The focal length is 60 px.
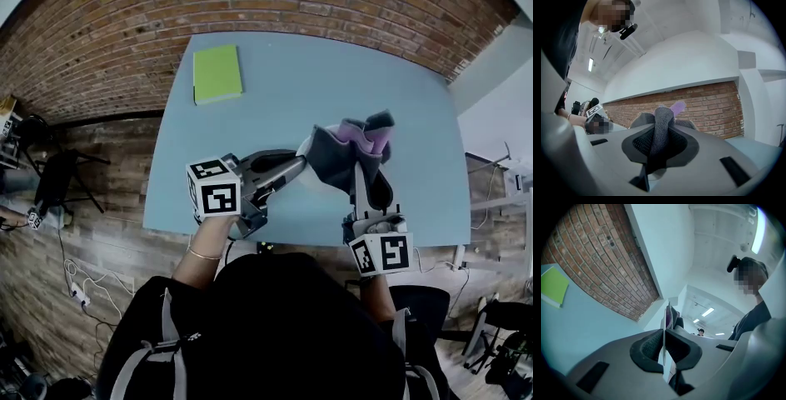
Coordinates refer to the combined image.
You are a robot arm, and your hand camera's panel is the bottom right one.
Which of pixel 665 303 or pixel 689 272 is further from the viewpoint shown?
pixel 689 272

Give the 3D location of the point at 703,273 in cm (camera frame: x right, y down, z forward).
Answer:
(126.0, -84.4, 149.8)

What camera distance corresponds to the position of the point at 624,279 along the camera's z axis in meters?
0.539

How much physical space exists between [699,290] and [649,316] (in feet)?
4.346

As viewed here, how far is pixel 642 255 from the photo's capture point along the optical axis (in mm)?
559

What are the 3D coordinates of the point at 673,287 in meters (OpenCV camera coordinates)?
(0.244, -0.281, 1.279)

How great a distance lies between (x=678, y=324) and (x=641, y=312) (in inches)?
37.16

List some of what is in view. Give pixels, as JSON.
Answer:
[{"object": "cloth", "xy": [671, 316]}]

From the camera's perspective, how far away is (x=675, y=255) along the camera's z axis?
2.644ft

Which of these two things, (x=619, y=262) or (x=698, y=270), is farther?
(x=698, y=270)

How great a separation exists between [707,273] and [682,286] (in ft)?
3.658

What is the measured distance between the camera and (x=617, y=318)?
0.521 metres

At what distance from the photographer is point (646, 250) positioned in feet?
1.495

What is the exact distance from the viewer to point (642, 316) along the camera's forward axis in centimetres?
105.4

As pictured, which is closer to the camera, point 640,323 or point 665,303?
point 640,323

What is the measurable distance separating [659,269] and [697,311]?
395.2 cm

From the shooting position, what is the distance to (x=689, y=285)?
1.399 m

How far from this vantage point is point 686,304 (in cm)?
384.3
